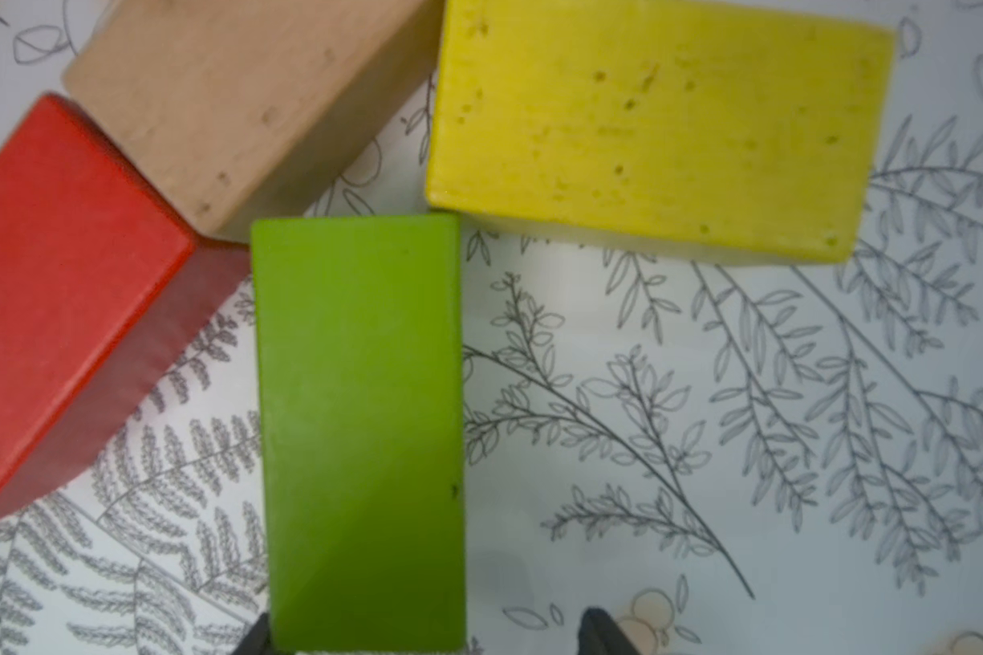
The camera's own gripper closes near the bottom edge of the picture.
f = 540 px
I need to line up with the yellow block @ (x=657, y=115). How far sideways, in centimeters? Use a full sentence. Lining my fingers up with the yellow block @ (x=657, y=115) takes a sideways move of 3.1 centimeters to the right.
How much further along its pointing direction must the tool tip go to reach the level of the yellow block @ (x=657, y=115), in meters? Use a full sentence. The axial distance from the jaws to the yellow block @ (x=657, y=115) is 0.015 meters.
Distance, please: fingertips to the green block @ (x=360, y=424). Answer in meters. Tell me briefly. The green block @ (x=360, y=424) lies roughly 0.044 meters from the fingertips.
